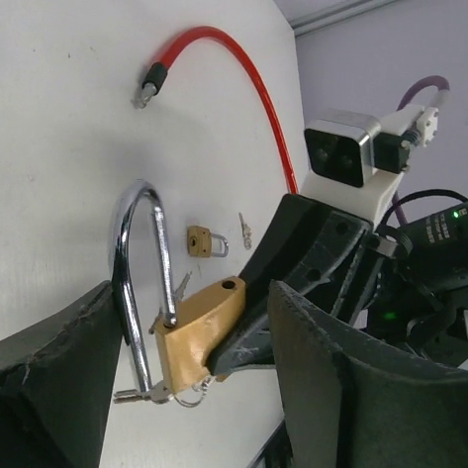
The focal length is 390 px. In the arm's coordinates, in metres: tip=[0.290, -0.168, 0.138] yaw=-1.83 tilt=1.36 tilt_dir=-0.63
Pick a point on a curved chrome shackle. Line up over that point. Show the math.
Curved chrome shackle: at (121, 281)
Going straight down, the gripper lands at: (4, 303)
Gap right in the picture ≈ -0.025 m, ignoring height (the point only appears right of the landing spot because of the viewpoint)
Gap up in the picture ≈ 0.001 m
Picture right, in the arm's axes = (cos(yaw), sin(yaw)) = (cos(-1.83), sin(-1.83)) = (-0.256, -0.967)
Picture up, in the arm's axes = (-sin(yaw), cos(yaw)) = (0.967, -0.256)
Move = gap right × picture right + gap up × picture up = -0.025 × (-0.256, -0.967) + 0.001 × (0.967, -0.256) = (0.007, 0.024) m
Goal = tip + move = (0.290, -0.168) + (0.007, 0.024) = (0.297, -0.144) m
Length of the move = √(0.007² + 0.024²) = 0.025 m
Lined up already (within 0.02 m)? 0.025 ≥ 0.02, so no
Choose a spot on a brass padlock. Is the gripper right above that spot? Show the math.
Brass padlock: at (207, 316)
Going straight down, the gripper lands at: (4, 303)
Gap right in the picture ≈ 0.046 m
Gap up in the picture ≈ -0.006 m
Picture right, in the arm's axes = (cos(yaw), sin(yaw)) = (cos(-1.83), sin(-1.83)) = (-0.256, -0.967)
Picture up, in the arm's axes = (-sin(yaw), cos(yaw)) = (0.967, -0.256)
Move = gap right × picture right + gap up × picture up = 0.046 × (-0.256, -0.967) + (-0.006) × (0.967, -0.256) = (-0.018, -0.043) m
Goal = tip + move = (0.290, -0.168) + (-0.018, -0.043) = (0.272, -0.211) m
Length of the move = √((-0.018)² + (-0.043)²) = 0.047 m
Lined up (within 0.02 m)? 0.047 ≥ 0.02, so no
